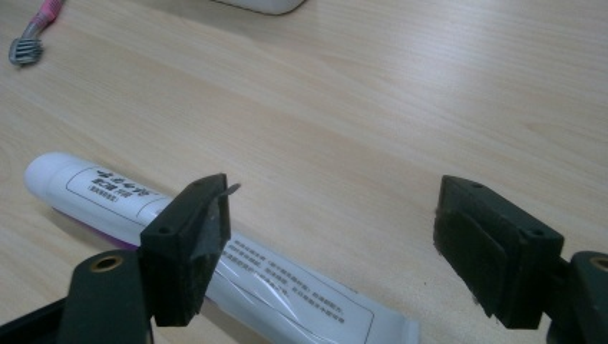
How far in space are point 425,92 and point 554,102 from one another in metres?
0.08

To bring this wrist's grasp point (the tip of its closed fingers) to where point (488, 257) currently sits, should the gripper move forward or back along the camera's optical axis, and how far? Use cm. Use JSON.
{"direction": "back", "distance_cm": 3.8}

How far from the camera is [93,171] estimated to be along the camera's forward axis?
0.498ft

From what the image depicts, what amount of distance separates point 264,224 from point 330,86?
0.12 meters

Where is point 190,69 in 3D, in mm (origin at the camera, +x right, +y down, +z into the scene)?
(-90, -81, 246)

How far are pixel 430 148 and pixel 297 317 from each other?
0.13 metres

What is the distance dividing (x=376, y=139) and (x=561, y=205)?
0.10m

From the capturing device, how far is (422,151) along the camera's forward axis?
0.19 metres

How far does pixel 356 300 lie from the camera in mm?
123

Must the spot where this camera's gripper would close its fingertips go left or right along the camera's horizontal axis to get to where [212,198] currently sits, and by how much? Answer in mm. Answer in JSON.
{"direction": "left", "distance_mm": 33}

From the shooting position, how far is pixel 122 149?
0.664 ft

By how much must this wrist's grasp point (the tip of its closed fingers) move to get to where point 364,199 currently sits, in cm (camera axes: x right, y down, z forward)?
(2.5, 0.9, 6.0)

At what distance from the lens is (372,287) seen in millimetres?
146

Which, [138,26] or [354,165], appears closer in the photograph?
[354,165]

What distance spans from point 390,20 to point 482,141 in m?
0.14

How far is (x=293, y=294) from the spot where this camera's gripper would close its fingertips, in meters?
0.04

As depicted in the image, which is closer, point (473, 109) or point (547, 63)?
point (473, 109)

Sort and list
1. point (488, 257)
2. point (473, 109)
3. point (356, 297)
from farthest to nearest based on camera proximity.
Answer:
point (473, 109) > point (356, 297) > point (488, 257)

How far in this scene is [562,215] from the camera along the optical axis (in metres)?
0.16

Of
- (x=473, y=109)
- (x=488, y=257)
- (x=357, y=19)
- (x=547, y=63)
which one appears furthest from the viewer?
(x=357, y=19)

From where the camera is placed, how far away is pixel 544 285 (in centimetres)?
6.7

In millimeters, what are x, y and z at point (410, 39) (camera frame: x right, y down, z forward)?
(88, -108, 254)

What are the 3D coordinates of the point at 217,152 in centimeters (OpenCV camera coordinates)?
(-5.4, -1.2, 19.7)

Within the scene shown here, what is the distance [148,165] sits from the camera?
0.635ft

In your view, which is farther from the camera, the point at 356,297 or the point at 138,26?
the point at 138,26

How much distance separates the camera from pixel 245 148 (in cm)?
19.7

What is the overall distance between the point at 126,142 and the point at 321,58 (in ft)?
0.51
